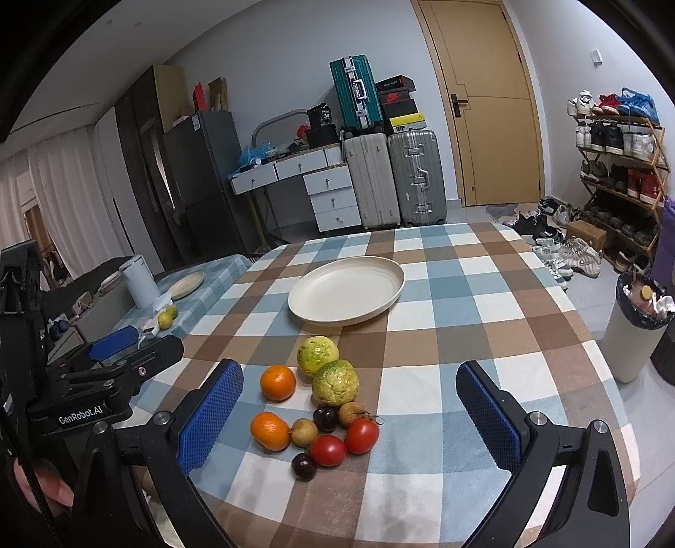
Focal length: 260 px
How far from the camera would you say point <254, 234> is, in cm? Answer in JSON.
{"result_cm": 233.4}
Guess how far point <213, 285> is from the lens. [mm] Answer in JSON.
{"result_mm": 910}
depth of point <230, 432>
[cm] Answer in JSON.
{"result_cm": 24.6}
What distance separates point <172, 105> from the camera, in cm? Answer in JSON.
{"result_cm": 166.3}
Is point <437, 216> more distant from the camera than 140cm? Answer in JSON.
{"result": true}
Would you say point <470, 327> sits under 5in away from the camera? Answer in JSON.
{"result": false}
